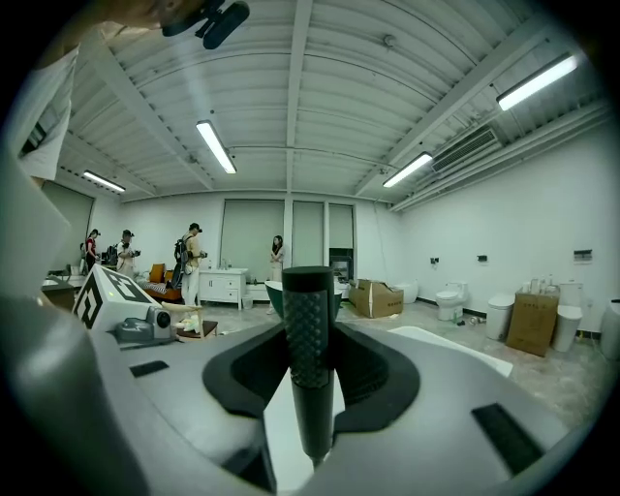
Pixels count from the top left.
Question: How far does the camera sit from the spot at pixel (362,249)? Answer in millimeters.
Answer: 3710 millimeters

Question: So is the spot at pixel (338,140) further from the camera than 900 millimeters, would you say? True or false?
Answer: True

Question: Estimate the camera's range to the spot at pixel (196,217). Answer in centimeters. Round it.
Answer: 314 centimeters

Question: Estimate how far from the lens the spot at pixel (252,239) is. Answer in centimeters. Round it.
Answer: 343 centimeters

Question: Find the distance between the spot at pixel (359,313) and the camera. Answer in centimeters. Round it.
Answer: 268 centimeters

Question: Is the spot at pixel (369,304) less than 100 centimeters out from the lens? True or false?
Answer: False

